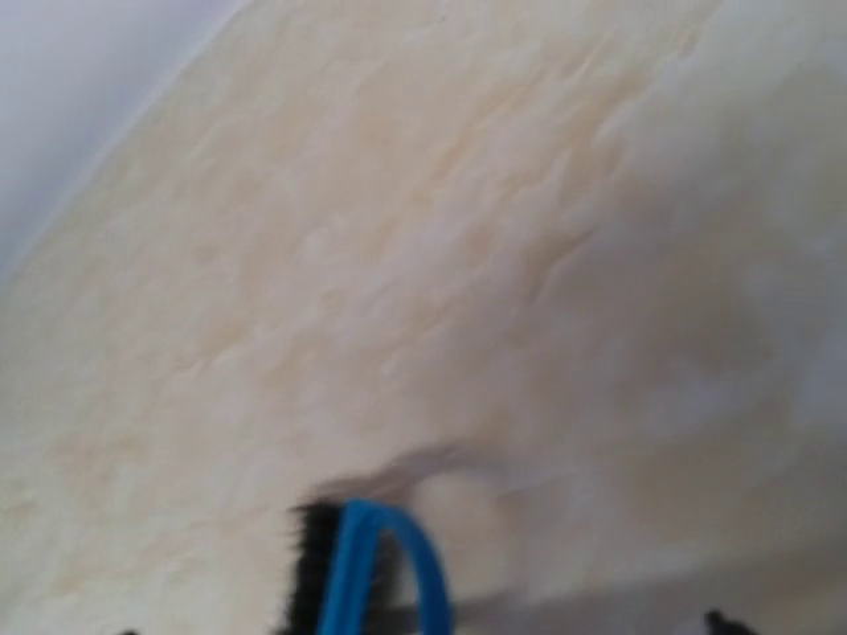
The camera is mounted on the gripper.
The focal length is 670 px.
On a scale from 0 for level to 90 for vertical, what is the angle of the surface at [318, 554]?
11°
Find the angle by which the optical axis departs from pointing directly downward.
43°
